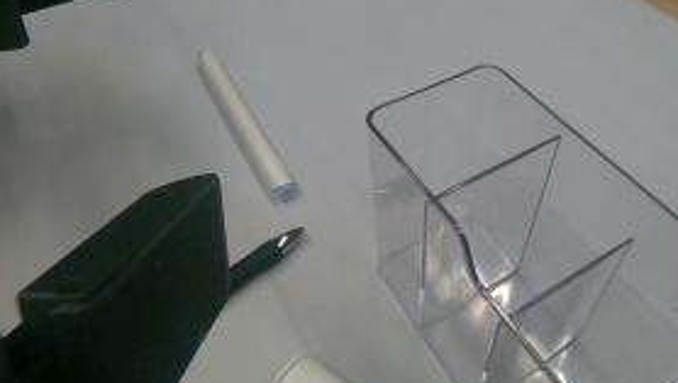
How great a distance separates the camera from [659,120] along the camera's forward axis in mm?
319

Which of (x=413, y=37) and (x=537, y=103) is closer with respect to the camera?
(x=537, y=103)

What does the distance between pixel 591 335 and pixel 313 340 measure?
126 millimetres

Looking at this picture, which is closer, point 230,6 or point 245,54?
point 245,54

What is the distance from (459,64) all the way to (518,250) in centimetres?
17.2

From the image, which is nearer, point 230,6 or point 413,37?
point 413,37

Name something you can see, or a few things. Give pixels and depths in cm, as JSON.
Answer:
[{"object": "organizer", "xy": [513, 262], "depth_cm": 25.8}]

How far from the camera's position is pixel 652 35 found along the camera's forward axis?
0.38 meters

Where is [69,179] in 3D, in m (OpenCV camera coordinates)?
(-0.155, -0.008, 0.324)

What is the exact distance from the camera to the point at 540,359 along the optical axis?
14.6 centimetres

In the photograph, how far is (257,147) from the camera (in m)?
0.32

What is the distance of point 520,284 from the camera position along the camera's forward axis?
25.6 centimetres

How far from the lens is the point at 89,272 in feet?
0.22

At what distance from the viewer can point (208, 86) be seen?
0.37 m

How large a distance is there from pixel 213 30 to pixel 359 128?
0.16 m

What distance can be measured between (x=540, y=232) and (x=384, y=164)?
0.270 feet

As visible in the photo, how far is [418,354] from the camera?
241 mm

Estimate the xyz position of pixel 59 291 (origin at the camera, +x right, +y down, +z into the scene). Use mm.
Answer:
(-31, 11, 63)
